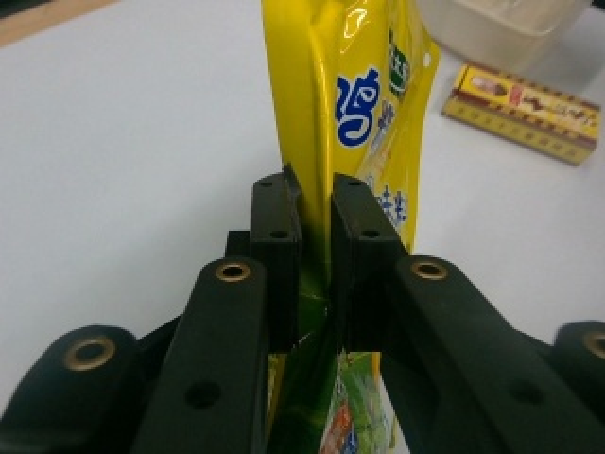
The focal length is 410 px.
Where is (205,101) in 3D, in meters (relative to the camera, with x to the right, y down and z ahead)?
(-0.083, -0.107, 0.344)

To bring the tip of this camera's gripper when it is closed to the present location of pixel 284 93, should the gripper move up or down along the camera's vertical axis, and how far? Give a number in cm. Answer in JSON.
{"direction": "up", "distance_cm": 2.8}

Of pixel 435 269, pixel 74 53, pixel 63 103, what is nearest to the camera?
pixel 435 269

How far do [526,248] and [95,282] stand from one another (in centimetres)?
29.2

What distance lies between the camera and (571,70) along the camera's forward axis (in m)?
0.43

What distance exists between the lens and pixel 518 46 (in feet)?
1.23

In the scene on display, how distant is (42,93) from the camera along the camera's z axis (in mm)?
326

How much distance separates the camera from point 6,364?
0.21 metres

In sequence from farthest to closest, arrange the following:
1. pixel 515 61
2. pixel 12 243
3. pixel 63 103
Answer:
pixel 515 61 → pixel 63 103 → pixel 12 243

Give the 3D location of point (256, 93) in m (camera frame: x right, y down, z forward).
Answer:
(-0.041, -0.117, 0.357)

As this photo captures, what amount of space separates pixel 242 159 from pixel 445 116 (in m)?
0.19

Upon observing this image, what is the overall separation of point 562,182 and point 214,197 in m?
0.28

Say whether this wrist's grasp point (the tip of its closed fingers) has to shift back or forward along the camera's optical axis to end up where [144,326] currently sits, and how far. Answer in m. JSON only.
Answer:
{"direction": "forward", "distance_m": 0.124}

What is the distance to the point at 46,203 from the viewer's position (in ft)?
0.88

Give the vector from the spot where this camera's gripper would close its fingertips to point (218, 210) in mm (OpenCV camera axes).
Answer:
(-58, -7, 176)

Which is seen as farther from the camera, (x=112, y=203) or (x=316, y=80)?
(x=112, y=203)

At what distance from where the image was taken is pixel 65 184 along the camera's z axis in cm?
27.9

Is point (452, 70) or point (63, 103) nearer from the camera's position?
point (63, 103)

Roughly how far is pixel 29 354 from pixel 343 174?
0.685 ft

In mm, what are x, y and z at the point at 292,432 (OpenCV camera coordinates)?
(-3, 50, 99)

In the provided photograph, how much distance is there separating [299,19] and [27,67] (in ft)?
1.16

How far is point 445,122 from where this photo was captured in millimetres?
367

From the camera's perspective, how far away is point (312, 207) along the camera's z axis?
0.10 meters

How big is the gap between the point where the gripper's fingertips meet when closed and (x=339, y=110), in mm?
28

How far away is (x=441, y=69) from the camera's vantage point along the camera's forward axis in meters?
0.41

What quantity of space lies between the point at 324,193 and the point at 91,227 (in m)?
0.22
